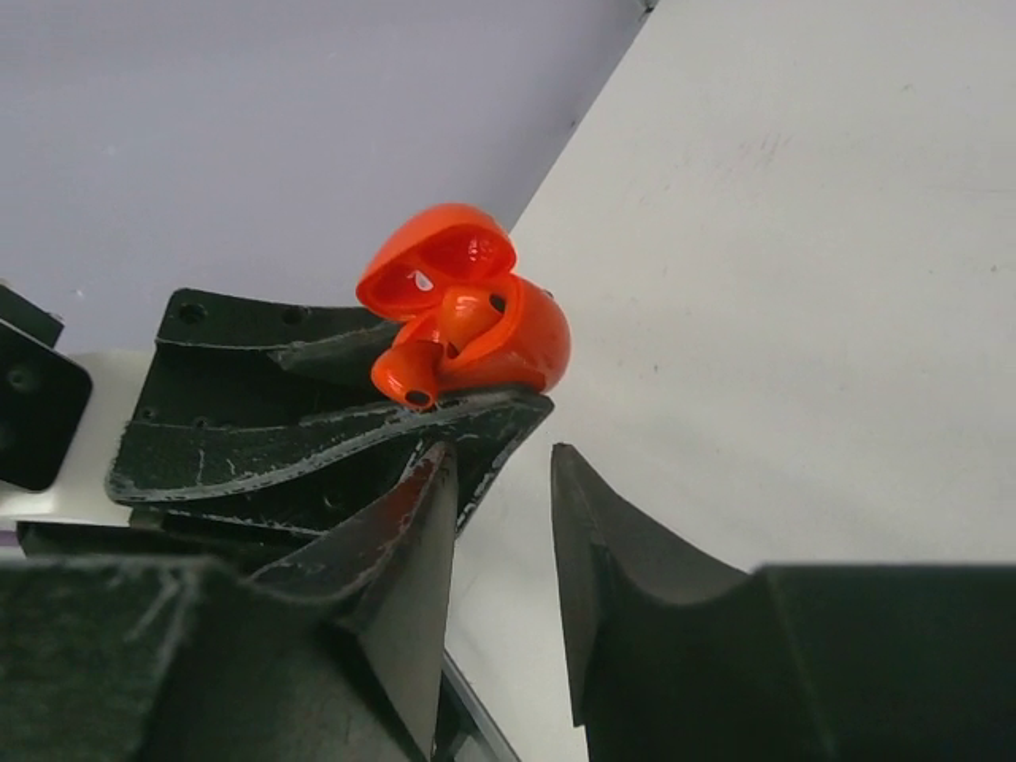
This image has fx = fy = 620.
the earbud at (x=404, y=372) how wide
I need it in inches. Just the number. 0.6
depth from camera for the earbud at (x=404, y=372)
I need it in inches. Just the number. 5.8
